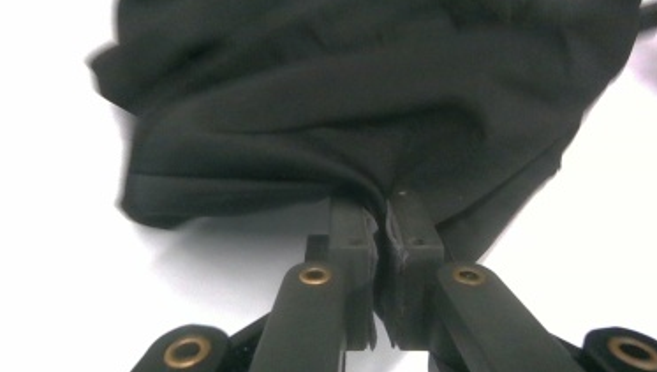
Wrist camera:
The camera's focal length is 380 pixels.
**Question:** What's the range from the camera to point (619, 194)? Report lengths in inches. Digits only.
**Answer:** 8.3

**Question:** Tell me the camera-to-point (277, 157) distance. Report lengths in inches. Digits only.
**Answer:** 4.0

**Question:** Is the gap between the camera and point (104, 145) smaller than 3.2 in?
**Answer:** No

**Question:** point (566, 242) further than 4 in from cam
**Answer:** Yes

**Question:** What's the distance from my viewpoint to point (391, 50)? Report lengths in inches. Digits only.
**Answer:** 4.8

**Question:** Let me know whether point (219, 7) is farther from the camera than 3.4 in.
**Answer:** Yes

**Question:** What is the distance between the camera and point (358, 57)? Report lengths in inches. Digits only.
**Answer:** 4.5

